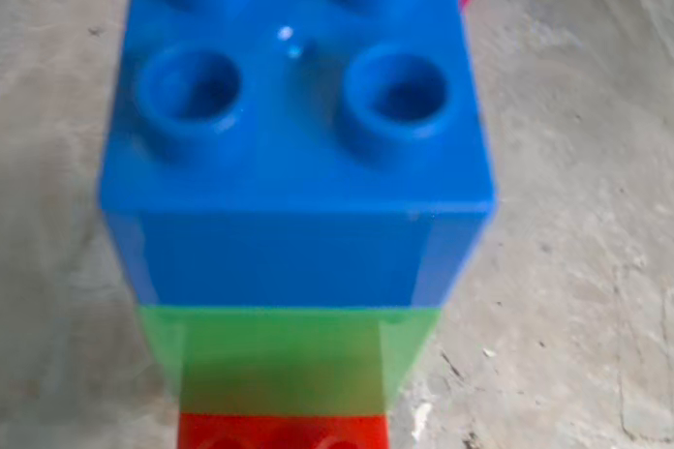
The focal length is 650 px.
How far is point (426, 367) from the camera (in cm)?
21.1
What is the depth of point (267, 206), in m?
0.05
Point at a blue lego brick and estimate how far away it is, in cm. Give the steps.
Position in the image: (297, 180)
Edges: (113, 105), (478, 110)
Apparent span = sqrt((478 - 113)**2 + (110 - 105)**2) = 365 px
True span ~ 3.3 cm
Distance = focal length * true span / apparent span = 650 * 3.3 / 365 = 5.9 cm
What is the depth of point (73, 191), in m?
0.22
